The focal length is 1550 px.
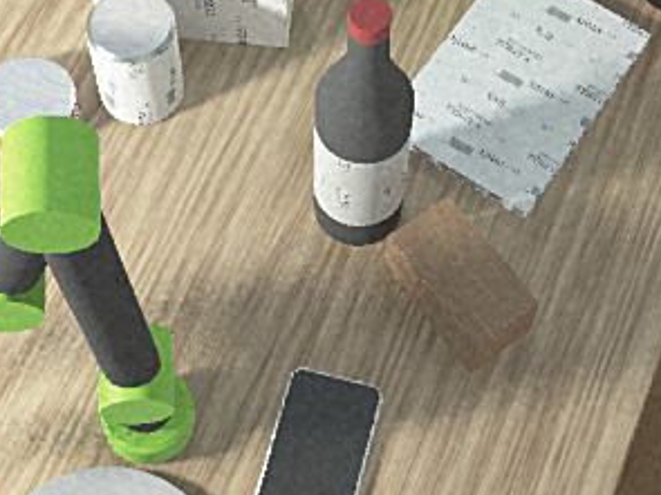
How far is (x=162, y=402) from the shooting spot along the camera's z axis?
3.687 feet

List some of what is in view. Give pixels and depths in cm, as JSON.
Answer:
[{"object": "phone", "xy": [312, 473], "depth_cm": 122.8}]

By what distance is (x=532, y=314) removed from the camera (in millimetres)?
1249

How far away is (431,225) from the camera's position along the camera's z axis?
49.64 inches

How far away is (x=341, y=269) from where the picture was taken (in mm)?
1311

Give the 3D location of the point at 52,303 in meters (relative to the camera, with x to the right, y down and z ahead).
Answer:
(-0.230, 0.046, 1.295)

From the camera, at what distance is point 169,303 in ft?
4.25

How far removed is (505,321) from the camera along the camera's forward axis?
1226 millimetres

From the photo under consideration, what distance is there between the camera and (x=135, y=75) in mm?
1287

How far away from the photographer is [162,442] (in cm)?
121.0

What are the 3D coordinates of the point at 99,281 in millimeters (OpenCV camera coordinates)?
(-141, 20, 950)
